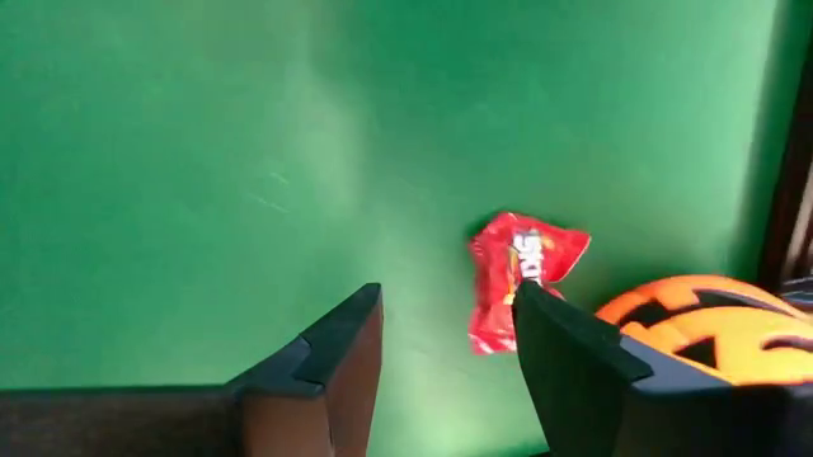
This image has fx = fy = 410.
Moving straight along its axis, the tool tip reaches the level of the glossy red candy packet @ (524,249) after 106 millimeters.
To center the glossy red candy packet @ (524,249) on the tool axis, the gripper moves 48 millimeters right and 32 millimeters down.
